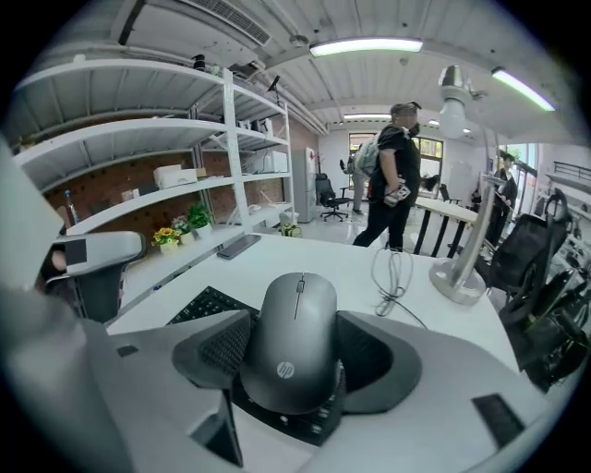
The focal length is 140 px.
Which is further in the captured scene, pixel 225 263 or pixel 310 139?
pixel 310 139

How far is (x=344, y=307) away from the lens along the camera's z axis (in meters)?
0.236

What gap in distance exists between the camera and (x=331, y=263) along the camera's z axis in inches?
14.11

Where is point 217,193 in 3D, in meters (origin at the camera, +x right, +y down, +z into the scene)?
(-0.979, -0.620, 1.610)

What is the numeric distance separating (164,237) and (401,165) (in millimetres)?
1825

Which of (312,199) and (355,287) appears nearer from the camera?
(355,287)

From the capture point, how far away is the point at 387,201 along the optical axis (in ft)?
3.144

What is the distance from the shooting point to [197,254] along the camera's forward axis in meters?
0.858

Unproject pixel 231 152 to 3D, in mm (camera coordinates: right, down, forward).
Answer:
(-504, -717, 961)

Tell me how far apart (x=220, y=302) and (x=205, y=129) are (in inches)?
46.73

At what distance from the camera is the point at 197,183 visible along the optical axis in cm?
77.2

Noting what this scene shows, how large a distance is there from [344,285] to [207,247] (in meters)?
0.980

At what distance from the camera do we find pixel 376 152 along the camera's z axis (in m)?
1.026

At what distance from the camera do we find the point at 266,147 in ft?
5.768

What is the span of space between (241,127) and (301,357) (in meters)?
1.880

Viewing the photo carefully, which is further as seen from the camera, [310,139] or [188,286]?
[310,139]

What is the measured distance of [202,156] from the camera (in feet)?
4.207
